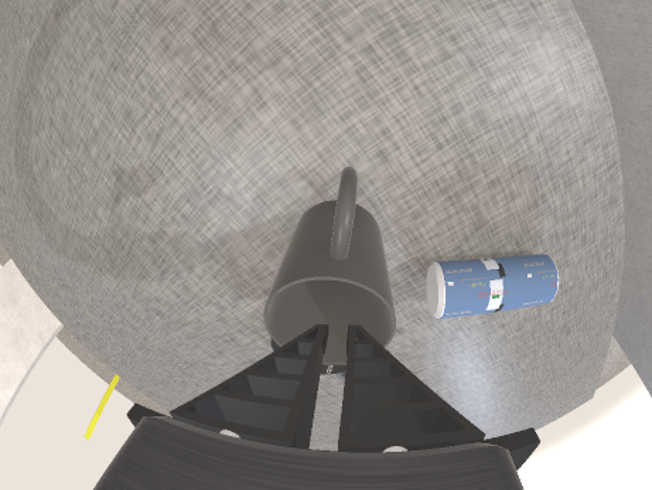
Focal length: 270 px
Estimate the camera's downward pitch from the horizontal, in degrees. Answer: 58
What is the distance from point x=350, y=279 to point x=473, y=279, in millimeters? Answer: 132
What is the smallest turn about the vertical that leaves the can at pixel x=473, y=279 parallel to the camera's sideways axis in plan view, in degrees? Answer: 6
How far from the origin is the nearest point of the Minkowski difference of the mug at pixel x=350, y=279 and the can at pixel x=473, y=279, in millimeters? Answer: 47
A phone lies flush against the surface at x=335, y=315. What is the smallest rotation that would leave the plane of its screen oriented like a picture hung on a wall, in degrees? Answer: 0
